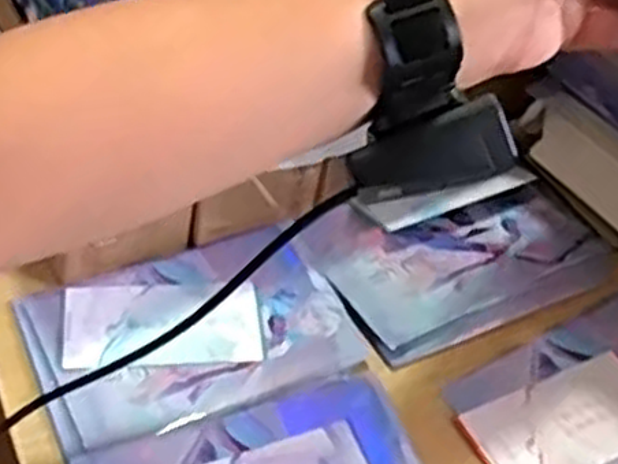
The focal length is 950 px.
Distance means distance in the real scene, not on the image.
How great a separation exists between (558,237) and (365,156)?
0.887 ft

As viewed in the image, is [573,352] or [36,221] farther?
[573,352]

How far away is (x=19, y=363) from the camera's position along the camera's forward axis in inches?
21.47

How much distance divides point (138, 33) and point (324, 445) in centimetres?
25.0

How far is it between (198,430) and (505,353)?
0.20 metres

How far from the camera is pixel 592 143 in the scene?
68.6 centimetres

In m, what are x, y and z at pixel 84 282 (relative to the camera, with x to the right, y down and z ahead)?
(-0.137, 0.031, 0.571)

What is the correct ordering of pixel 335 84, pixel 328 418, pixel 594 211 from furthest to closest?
pixel 594 211 > pixel 328 418 > pixel 335 84

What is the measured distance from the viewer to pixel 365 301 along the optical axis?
59.1cm

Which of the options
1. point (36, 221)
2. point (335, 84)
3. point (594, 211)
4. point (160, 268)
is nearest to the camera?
point (36, 221)

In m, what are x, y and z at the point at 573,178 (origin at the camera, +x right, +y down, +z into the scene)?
(0.186, -0.038, 0.684)

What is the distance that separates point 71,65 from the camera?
13.64 inches

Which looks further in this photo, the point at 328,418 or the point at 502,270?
the point at 502,270

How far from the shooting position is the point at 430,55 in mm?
396

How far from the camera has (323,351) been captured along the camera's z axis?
1.838ft

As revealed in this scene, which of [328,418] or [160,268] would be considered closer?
[328,418]

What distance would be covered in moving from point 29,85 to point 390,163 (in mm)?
155

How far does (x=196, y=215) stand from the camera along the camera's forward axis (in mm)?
596

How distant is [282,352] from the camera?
1.828 ft

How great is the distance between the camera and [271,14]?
1.251ft

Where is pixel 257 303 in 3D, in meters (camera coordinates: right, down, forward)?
(-0.031, 0.043, 0.574)

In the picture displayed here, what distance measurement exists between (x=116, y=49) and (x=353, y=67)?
98 millimetres

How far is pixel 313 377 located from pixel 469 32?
0.738ft
